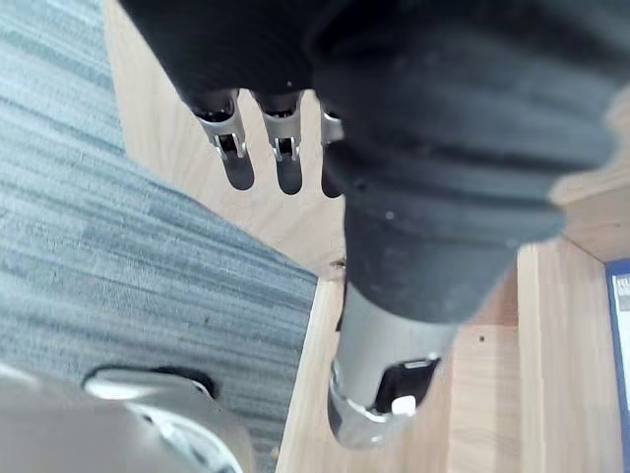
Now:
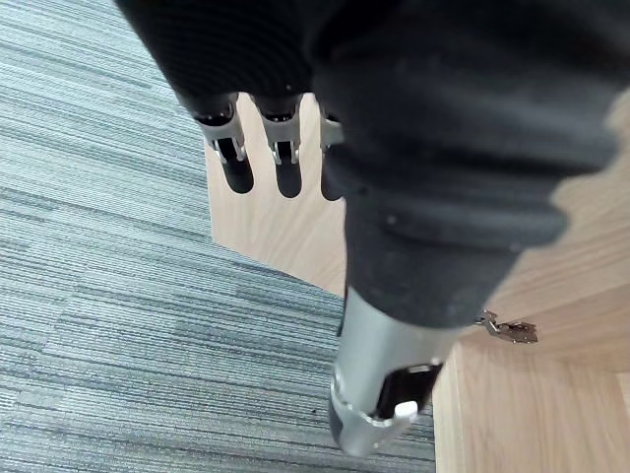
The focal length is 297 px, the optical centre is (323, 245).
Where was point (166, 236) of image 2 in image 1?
[84, 142]
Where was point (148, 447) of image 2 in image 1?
[49, 327]
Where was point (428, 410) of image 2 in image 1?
[305, 331]
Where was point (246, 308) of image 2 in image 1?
[157, 226]
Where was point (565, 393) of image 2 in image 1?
hidden
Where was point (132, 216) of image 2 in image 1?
[49, 115]
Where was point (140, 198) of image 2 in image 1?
[59, 98]
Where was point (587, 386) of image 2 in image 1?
hidden
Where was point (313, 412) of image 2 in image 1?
[205, 320]
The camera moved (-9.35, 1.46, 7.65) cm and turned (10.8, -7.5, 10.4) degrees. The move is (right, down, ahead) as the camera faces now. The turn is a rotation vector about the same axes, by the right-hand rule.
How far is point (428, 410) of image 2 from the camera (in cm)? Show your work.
Match in image 1: (305, 331)
Lens distortion: small
With the camera's turn undone = (305, 331) rotated by (-10.8, 7.5, -10.4) degrees = (366, 395)
Disparity in x = 366 − 428 = -62 px
Pixels from centre = 366 − 323 = 43 px
Depth = (focal length × move right − pixels from centre × move ahead) ÷ disparity = (297 × (-9.35) − 43 × 7.65) ÷ (-62) = (-2776.95 − 328.95) ÷ (-62) = -3105.9 ÷ (-62) = 50.1 cm
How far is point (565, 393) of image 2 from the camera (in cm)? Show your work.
Match in image 1: hidden, so can't triangulate
Depth ≈ 51.8 cm
